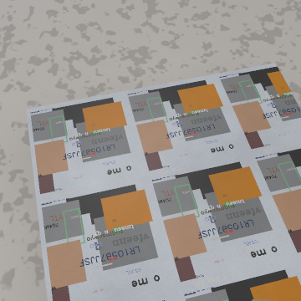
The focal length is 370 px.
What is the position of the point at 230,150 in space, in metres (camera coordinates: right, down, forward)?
(0.046, 0.000, 0.216)

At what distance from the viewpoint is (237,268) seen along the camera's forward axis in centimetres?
18.3

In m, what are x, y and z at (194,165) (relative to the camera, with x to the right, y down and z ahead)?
(0.025, 0.008, 0.210)

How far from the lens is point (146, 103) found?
23.0 centimetres

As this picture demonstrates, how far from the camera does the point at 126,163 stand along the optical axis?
209 millimetres

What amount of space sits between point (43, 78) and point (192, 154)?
13.2 cm

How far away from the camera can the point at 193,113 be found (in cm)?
22.7

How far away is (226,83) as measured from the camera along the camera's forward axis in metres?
0.24

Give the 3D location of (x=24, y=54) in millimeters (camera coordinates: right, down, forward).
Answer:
(-98, -74, 282)

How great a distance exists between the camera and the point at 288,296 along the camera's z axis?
17.8cm

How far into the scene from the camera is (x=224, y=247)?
188 millimetres

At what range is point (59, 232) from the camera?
188 millimetres

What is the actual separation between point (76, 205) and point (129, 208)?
2.8cm

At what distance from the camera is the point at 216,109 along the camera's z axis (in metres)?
0.23
